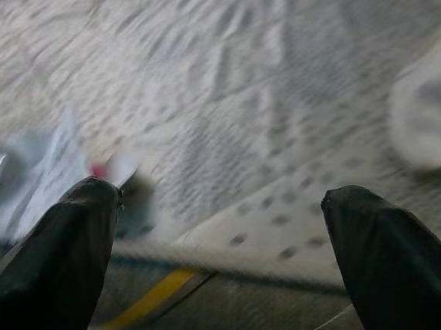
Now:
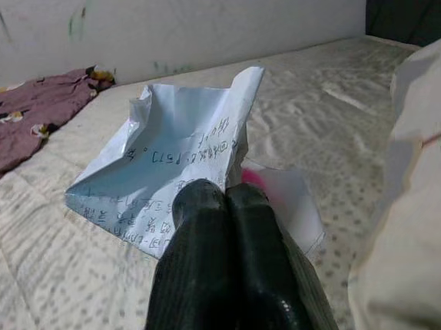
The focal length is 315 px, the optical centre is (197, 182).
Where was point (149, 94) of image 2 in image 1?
moved
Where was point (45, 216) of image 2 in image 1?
[65, 24]
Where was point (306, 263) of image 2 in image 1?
on the gripper
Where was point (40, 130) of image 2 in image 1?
out of view
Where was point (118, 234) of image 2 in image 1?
moved
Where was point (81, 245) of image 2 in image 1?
[100, 48]
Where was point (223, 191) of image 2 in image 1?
on the gripper
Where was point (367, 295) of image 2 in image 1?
[421, 82]
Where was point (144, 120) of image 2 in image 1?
moved
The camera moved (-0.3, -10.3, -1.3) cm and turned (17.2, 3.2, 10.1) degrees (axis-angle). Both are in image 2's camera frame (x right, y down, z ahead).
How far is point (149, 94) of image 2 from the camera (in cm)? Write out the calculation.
Same point in image 1: it moved, so can't triangulate
Estimated depth ≈ 14.3 cm
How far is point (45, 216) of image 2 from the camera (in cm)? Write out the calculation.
Same point in image 1: (65, 24)
Lens distortion: small
Without the rotation = (65, 24) rotated by (-17.2, -3.2, -10.1) degrees = (40, 151)
Shift in y = 151 - 216 = -65 px
Pixels from centre = 151 - 182 = -31 px
Depth = (focal length × move down - pixels from centre × move ahead) / shift = (315 × (-10.3) - (-31) × (-1.3)) / (-65) = (-3244.5 - 40.3) / (-65) = -3284.8 / (-65) = 50.5 cm
